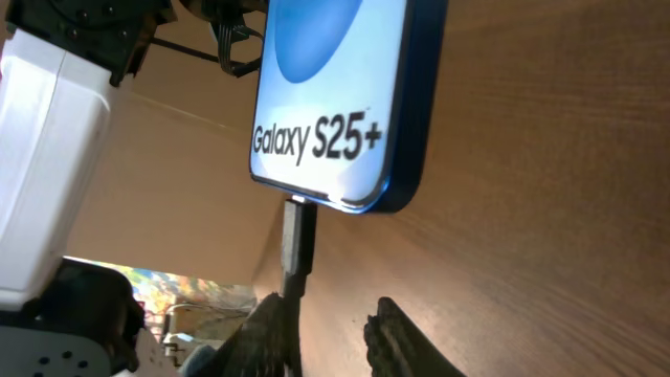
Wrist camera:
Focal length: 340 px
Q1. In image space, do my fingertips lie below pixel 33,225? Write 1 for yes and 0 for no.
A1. 1

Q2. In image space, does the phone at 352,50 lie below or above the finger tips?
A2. above

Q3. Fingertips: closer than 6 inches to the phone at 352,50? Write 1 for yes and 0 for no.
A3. 1

